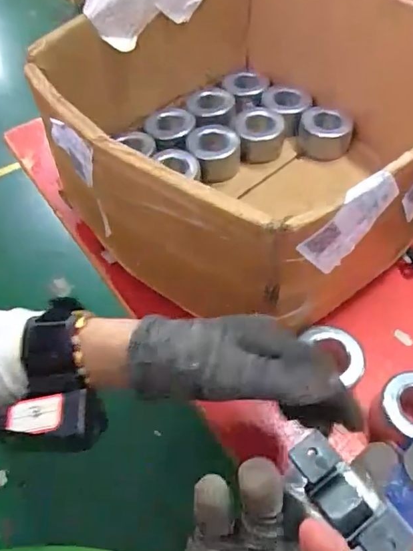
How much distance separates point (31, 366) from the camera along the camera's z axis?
0.32 metres

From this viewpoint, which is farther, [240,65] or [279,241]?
[240,65]

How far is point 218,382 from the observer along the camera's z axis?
0.27 metres

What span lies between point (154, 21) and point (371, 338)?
0.41 meters

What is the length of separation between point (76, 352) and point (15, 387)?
0.05 metres

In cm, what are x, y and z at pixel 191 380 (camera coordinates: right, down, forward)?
(-0.9, 6.1, 27.8)

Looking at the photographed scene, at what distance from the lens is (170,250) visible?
0.40m

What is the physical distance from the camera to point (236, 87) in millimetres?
637

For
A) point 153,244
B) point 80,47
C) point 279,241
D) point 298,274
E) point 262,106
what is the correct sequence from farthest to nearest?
point 262,106, point 80,47, point 153,244, point 298,274, point 279,241

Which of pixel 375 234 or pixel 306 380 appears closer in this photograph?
pixel 306 380

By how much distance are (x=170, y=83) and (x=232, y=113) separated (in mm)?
86

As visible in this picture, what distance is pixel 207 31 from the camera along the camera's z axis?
593 millimetres

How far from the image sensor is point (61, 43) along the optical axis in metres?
0.50

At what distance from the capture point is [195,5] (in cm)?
56.0

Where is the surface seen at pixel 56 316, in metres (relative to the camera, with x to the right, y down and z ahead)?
(-0.100, 0.027, 0.323)

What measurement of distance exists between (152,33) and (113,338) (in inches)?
15.32

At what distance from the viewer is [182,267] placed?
397mm

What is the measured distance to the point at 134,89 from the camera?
580mm

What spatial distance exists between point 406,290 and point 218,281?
8.70 inches

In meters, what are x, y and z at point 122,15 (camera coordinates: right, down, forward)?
(-0.086, -0.266, 0.508)

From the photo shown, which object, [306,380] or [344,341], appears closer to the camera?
[306,380]

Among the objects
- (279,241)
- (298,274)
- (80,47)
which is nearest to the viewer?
(279,241)

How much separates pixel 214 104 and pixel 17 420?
46.0 centimetres
